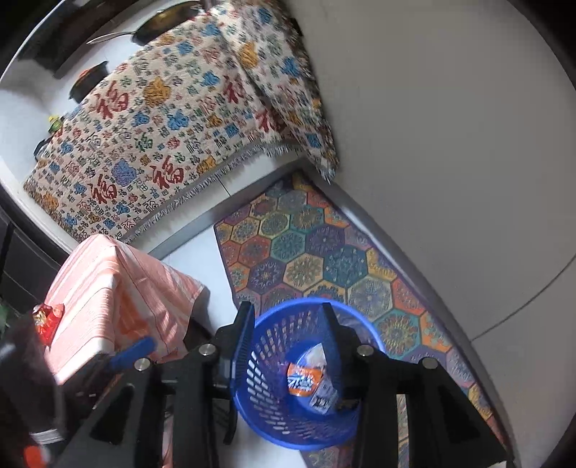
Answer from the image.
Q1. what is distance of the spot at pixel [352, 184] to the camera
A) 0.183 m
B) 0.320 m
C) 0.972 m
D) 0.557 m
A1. D) 0.557 m

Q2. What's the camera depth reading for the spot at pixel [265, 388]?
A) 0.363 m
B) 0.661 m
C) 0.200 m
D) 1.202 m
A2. A) 0.363 m

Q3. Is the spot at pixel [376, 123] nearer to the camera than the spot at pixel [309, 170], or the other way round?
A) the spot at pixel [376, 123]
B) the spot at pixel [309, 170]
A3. A) the spot at pixel [376, 123]

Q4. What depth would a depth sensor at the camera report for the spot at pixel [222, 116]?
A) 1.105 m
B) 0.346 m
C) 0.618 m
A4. C) 0.618 m

